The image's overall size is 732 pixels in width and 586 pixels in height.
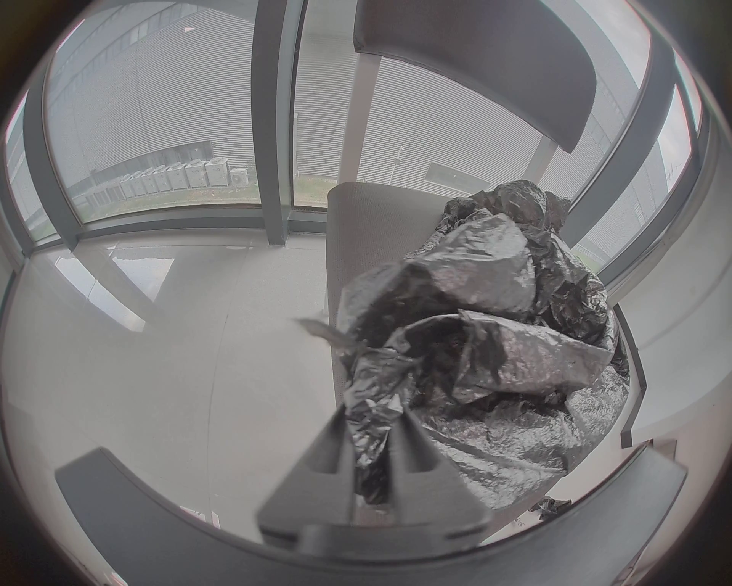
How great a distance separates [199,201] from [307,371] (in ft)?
2.683

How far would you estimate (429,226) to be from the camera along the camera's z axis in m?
0.195

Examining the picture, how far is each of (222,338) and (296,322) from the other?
0.744ft

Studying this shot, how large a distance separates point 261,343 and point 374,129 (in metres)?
0.742

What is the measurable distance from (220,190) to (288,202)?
30.3 cm

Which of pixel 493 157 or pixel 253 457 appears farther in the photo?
pixel 493 157

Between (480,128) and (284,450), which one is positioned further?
(480,128)

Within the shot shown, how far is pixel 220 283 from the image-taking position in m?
0.580

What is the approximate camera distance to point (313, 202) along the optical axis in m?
0.737

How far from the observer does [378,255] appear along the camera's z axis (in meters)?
0.155

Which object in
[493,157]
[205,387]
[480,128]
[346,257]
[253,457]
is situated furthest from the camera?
[493,157]

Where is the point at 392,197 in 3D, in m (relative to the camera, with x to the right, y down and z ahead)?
(0.031, -0.112, 0.215)

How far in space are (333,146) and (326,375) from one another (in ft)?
2.349

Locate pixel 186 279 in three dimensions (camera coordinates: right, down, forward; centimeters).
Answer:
(-64.1, -5.2, 55.3)

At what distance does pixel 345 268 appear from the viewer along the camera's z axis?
0.151m

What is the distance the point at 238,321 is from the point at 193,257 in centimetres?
36.8

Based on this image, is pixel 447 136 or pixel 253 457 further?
pixel 447 136

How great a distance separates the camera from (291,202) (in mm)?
713

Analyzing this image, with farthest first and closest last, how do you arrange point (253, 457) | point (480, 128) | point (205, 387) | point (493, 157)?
1. point (493, 157)
2. point (480, 128)
3. point (205, 387)
4. point (253, 457)

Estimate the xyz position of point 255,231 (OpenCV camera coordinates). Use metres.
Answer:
(-0.456, -0.259, 0.733)

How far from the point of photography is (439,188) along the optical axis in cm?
71.1

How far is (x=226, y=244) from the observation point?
0.669 m

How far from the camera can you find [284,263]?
0.677m
